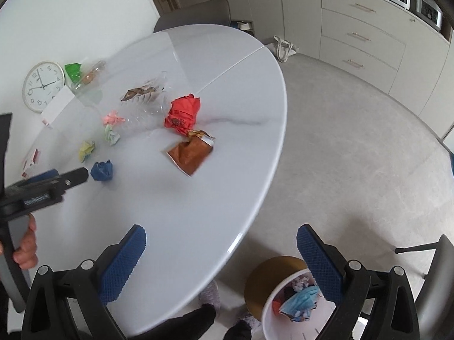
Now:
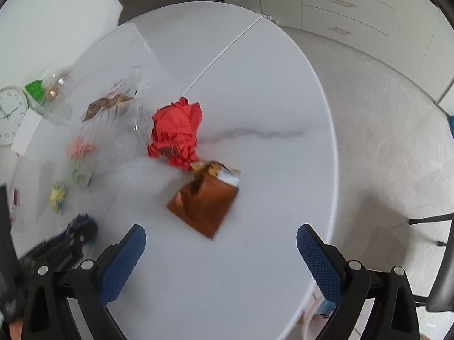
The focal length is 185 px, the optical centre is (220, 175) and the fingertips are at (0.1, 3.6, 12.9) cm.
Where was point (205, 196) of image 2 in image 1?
[192, 149]
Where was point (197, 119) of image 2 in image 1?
[197, 107]
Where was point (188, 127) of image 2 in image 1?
[191, 111]
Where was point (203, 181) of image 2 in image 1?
[192, 140]
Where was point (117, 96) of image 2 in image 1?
[149, 89]
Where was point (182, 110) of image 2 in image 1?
[189, 100]
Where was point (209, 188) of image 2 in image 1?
[195, 144]
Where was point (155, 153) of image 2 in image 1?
[169, 122]
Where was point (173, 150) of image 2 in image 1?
[179, 122]
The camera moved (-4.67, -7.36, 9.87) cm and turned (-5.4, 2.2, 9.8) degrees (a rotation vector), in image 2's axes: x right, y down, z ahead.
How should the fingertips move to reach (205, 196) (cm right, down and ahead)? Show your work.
Match in image 1: (192, 149)
Lens distortion: small
With the camera's turn undone = (192, 149) rotated by (5.4, -2.2, -9.8) degrees = (179, 137)
Shift in y = 137 - 196 = -59 px
Pixels from centre = 137 - 175 = -38 px
Depth = (focal length * move down - pixels from centre * move ahead) / shift = (185 * (-7.36) - (-38) * 9.87) / (-59) = (-1361.6 - (-375.06)) / (-59) = -986.54 / (-59) = 16.7 cm
Right of the camera = (x - centre x) * depth / focal length = (205 - 220) * 16.7 / 185 = -1.4 cm
Down from the camera = (y - centre y) * depth / focal length = (196 - 175) * 16.7 / 185 = 1.9 cm
Offset = (right, down, depth) - fingertips = (-1.4, 1.9, 16.7) - (0.1, 3.6, 12.9) = (-1.5, -1.7, 3.8) cm
If I closed now, would that point be between the fingertips? no
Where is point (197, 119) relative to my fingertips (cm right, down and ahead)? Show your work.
Match in image 1: (197, 107)
Lens distortion: too large to triangulate
Depth by eye ≈ 16.7 cm
Right of the camera ≈ -2.2 cm
Down from the camera ≈ -5.3 cm
Offset = (right, down, depth) - fingertips = (-2.2, -5.3, 16.7) - (0.1, 3.6, 12.9) = (-2.3, -8.9, 3.8) cm
If I closed now, would that point be between the fingertips? no
